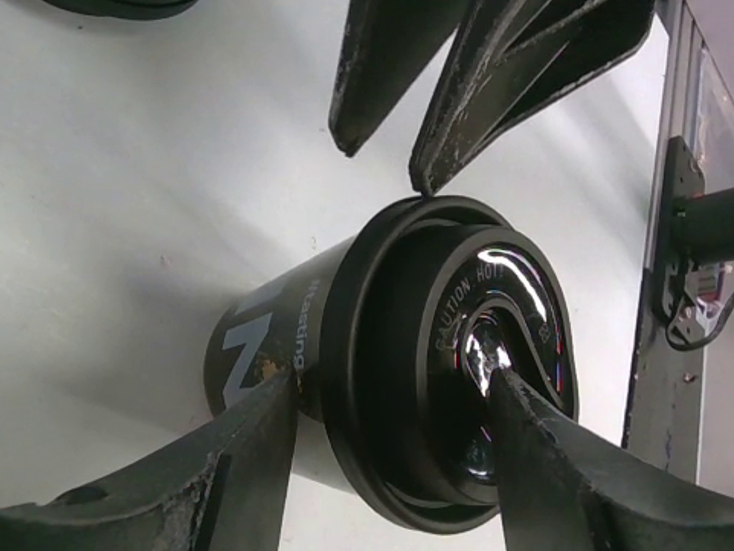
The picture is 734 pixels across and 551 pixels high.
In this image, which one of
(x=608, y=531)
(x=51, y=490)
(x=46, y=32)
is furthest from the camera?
(x=46, y=32)

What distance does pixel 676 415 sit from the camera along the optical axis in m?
0.47

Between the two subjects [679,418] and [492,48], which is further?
[679,418]

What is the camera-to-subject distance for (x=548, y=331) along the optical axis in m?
0.17

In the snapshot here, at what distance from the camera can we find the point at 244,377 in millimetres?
180

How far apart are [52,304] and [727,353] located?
0.61 m

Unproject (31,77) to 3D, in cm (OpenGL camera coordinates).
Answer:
(-10.4, 6.1, -19.3)

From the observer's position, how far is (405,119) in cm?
31.0

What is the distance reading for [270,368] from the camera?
16.6 cm

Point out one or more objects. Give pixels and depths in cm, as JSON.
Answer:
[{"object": "cup", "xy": [362, 327], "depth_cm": 13.6}]

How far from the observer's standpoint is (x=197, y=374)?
210 millimetres

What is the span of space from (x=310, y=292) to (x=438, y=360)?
0.129ft

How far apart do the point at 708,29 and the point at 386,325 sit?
29.38 inches

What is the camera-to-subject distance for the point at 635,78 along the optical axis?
53.7cm

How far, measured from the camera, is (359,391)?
0.13 metres

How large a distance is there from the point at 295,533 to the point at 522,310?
0.427 ft

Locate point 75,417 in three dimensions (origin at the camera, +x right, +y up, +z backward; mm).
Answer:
(-88, -43, -181)

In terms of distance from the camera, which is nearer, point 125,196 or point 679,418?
point 125,196
